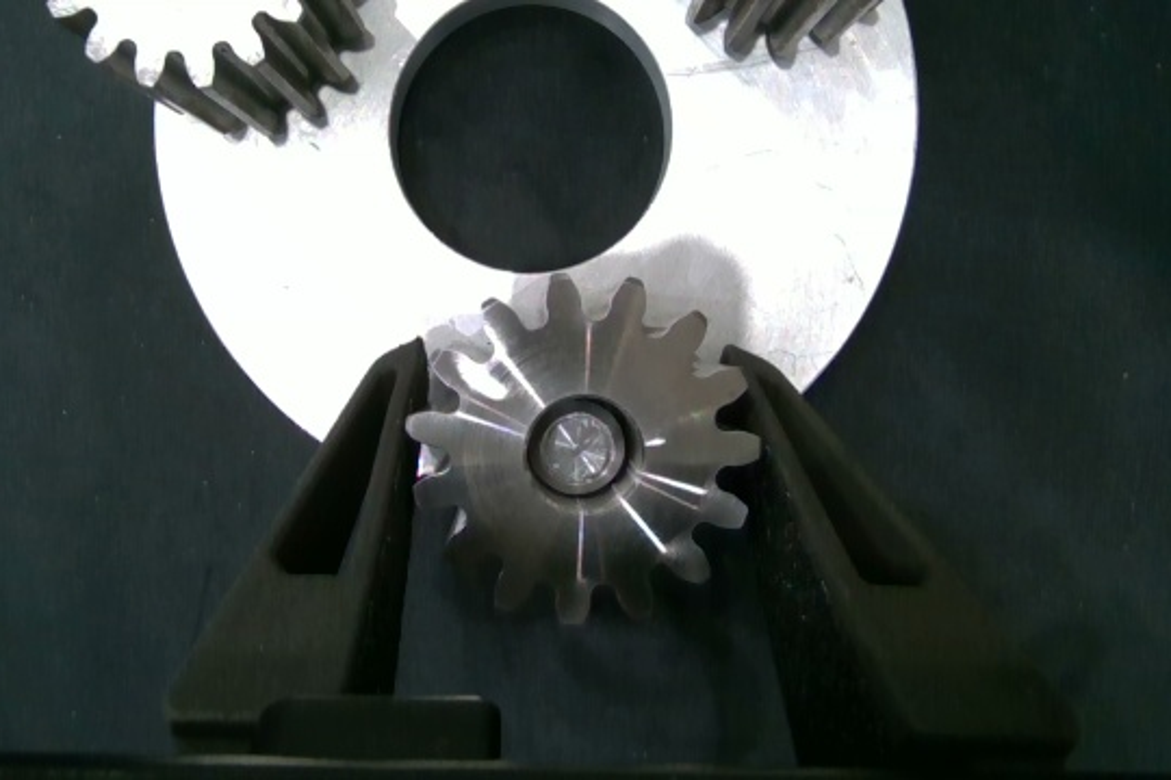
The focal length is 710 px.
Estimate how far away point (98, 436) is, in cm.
14.2
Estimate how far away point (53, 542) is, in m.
0.144
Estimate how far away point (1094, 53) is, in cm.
13.3
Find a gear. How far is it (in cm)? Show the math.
Location: (586, 447)
Edge pixels: (483, 311), (696, 582)
Size in the image = sqrt((696 - 483)^2 + (582 - 311)^2) = 345 px
Actual size: about 4.9 cm
Depth = focal length * actual size / size in the image = 710 * 4.9 / 345 = 10.1 cm
